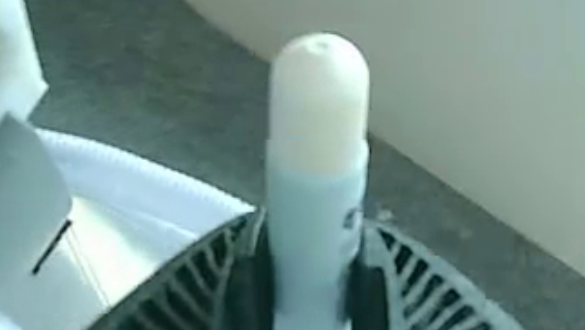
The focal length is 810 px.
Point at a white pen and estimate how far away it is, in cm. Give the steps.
Pixel: (317, 95)
Opposite edges: (268, 236), (359, 238)
Size in the image = sqrt((359 - 268)**2 + (238 - 236)**2) = 91 px
Actual size ~ 1.3 cm
Distance from the camera = focal length * actual size / size in the image = 810 * 1.3 / 91 = 11.6 cm
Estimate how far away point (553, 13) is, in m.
0.456
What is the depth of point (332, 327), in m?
0.124
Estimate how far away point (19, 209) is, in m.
0.121
